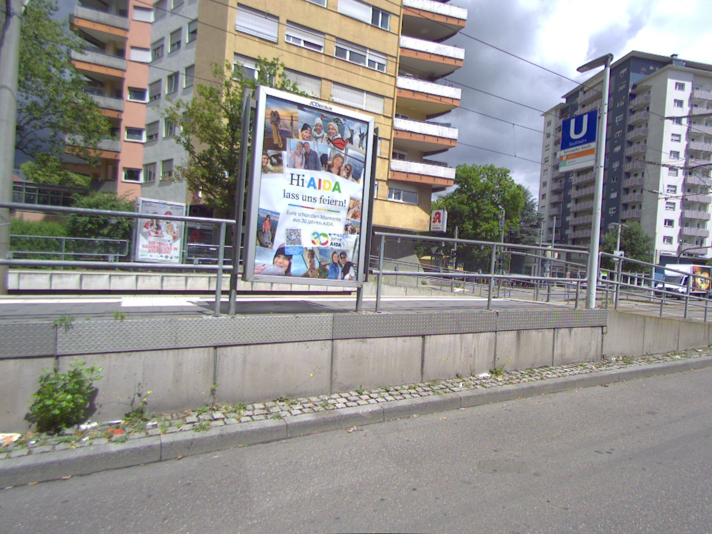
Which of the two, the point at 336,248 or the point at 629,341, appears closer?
the point at 336,248

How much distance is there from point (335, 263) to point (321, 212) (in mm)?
562

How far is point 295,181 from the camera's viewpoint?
4.60m

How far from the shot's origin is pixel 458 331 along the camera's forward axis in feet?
18.1

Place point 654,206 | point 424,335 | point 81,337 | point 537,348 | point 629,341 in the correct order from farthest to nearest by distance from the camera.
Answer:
1. point 654,206
2. point 629,341
3. point 537,348
4. point 424,335
5. point 81,337

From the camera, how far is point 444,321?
5.40 m

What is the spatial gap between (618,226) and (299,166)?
211ft

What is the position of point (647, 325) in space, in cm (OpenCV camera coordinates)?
(527, 102, 762)

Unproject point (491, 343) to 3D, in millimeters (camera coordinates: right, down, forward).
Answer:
(1826, 992, 5816)

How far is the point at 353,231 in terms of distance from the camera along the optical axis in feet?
16.1

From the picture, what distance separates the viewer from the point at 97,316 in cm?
404

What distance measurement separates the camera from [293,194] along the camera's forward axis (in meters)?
4.53

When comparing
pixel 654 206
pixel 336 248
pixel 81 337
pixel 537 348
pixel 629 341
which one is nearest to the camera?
pixel 81 337

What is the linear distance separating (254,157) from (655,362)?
677cm

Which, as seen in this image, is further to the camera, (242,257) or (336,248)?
(336,248)

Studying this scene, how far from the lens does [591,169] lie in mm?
7011

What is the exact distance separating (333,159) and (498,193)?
36.4 metres

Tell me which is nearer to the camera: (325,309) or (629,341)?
(325,309)

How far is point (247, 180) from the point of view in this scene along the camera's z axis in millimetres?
4352

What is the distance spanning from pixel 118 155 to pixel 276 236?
32.8m

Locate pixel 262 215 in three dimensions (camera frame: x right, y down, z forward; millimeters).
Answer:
(-918, -489, 4392)

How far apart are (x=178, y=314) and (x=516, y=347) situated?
14.4 feet

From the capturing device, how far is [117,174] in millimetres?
32175
